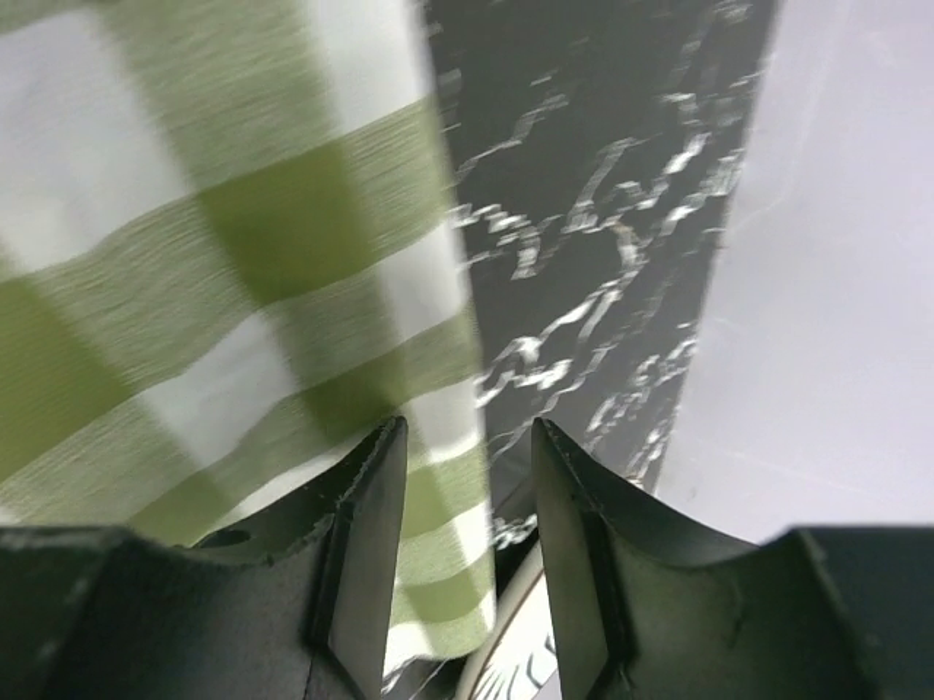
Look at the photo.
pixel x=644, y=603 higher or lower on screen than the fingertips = lower
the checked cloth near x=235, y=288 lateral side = left
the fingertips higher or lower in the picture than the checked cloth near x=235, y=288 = lower
